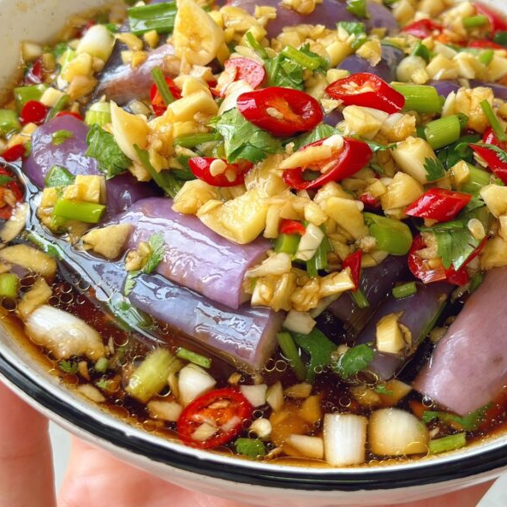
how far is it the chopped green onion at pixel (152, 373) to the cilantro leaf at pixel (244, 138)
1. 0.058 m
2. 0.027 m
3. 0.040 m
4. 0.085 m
1
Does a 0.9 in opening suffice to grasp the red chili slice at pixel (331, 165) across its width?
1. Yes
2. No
1
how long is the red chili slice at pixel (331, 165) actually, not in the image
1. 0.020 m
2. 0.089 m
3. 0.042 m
1
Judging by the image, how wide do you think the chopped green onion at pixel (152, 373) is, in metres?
0.007 m.
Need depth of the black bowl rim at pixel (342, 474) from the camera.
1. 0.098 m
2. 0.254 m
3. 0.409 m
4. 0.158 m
2
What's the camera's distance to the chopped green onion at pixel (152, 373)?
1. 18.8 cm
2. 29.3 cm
2
